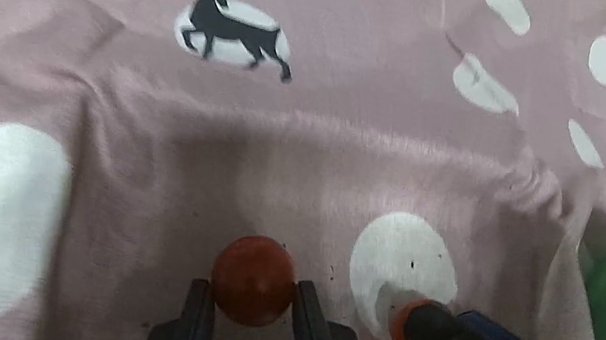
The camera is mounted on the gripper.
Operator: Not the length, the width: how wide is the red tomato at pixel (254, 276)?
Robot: about 25 mm
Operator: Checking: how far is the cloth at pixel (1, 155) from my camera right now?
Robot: about 119 mm
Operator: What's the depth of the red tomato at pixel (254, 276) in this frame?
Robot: about 114 mm
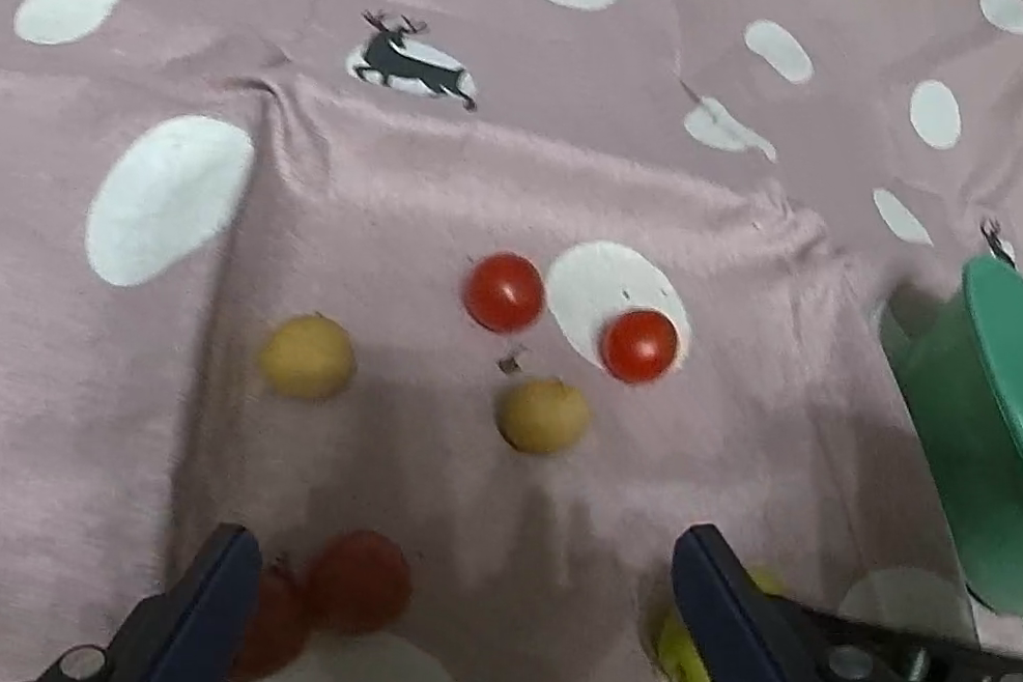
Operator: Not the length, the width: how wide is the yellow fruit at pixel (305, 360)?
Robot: about 26 mm
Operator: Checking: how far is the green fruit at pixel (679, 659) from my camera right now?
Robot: about 164 mm
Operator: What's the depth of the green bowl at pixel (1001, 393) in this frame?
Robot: about 192 mm
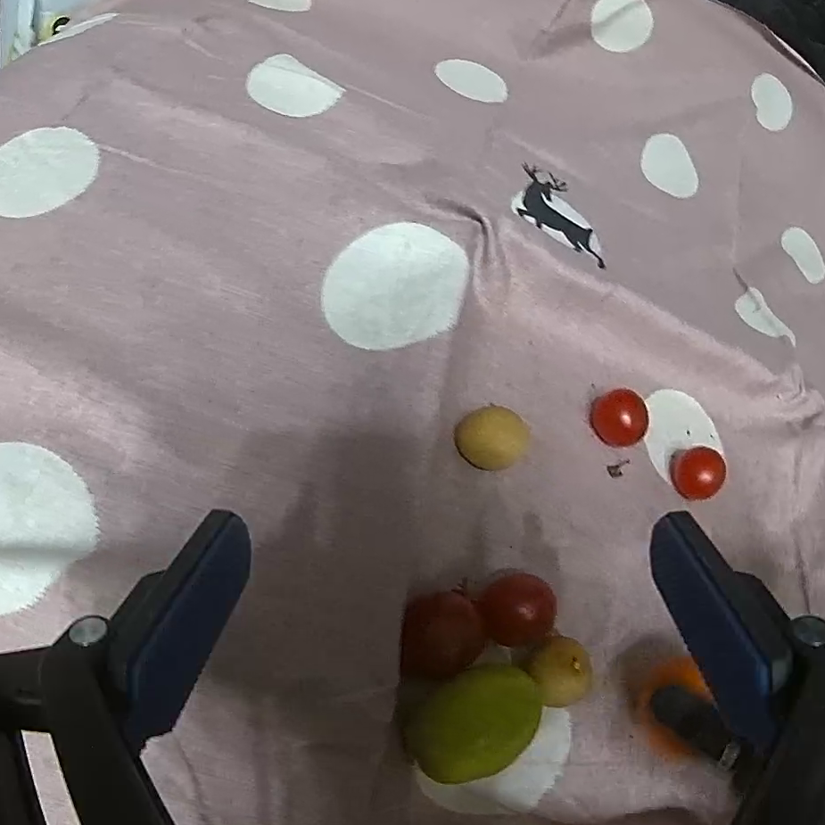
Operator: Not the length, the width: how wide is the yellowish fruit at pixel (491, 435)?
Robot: about 27 mm
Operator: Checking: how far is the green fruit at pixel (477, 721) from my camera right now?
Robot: about 132 mm
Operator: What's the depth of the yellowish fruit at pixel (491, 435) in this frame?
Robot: about 211 mm
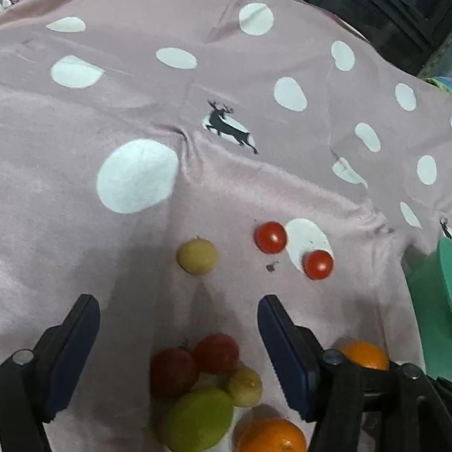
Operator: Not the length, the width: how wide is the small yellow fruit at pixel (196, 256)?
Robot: about 27 mm
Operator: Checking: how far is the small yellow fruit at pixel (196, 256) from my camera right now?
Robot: about 197 mm
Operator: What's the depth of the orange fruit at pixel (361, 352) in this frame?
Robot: about 178 mm
